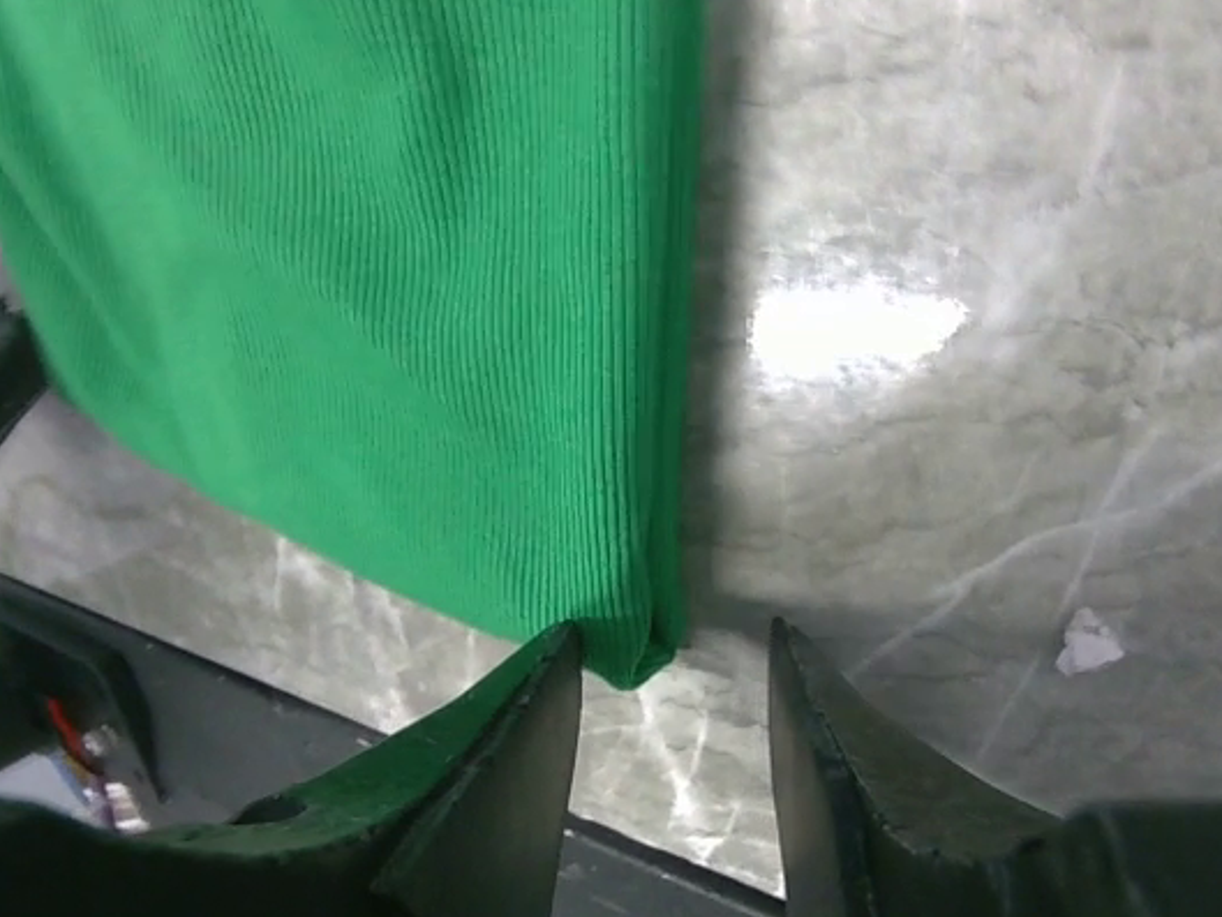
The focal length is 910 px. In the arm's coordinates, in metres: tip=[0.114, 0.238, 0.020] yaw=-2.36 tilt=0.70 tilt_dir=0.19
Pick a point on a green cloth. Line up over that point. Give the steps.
Green cloth: at (349, 243)
Going straight down, the gripper lands at: (713, 617)
Gap right in the picture ~ -0.059 m
Gap up in the picture ~ 0.060 m
Picture right, in the arm's axes = (cos(yaw), sin(yaw)) = (cos(-2.36), sin(-2.36)) = (-0.710, -0.704)
Picture up, in the arm's axes = (-sin(yaw), cos(yaw)) = (0.704, -0.710)
Move = gap right * picture right + gap up * picture up = -0.059 * (-0.710, -0.704) + 0.060 * (0.704, -0.710) = (0.084, -0.001) m
New position = tip + move = (0.114, 0.238) + (0.084, -0.001) = (0.198, 0.237) m
Distance to move = sqrt(0.084**2 + (-0.001)**2) = 0.084 m
Lined up before the move (within 0.02 m)? 0.084 >= 0.02, so no
